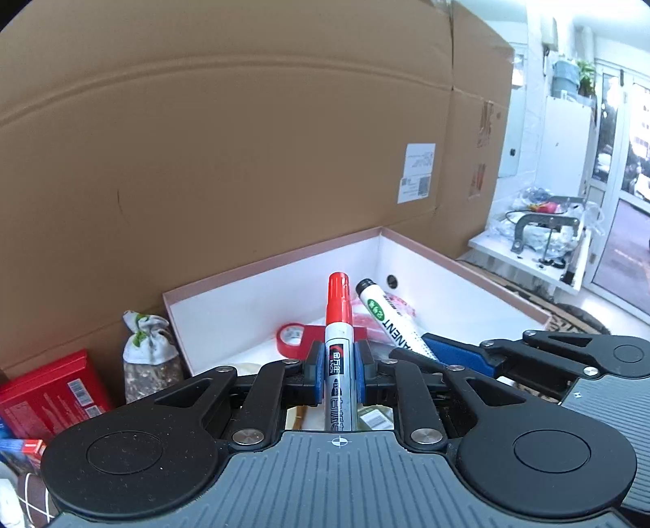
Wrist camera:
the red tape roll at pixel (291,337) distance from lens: 37 cm
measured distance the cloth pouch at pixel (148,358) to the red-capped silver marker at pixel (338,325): 19 cm
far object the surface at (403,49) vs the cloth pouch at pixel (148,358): the surface at (403,49)
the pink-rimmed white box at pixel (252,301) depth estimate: 34 cm
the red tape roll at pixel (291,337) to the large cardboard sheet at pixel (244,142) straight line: 23 cm
